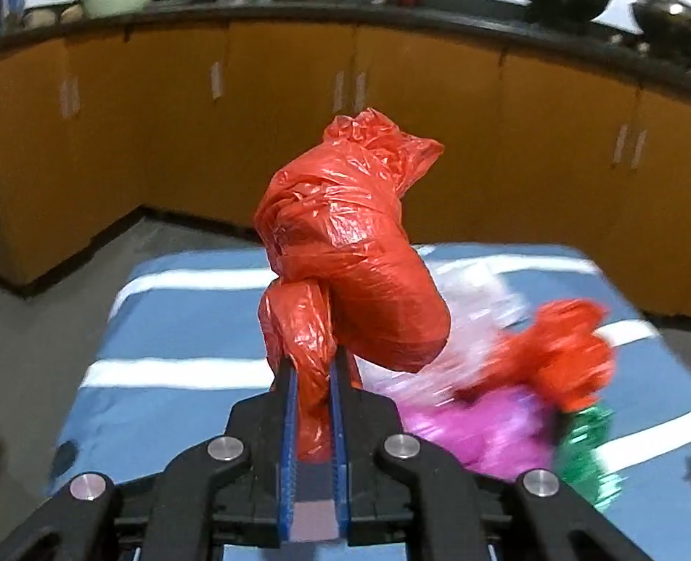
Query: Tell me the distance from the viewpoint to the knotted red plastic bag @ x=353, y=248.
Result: About 12.2 centimeters.
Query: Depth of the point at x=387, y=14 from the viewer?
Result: That's 97.7 centimeters.
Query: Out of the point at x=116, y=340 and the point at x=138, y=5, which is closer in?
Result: The point at x=116, y=340 sits closer.
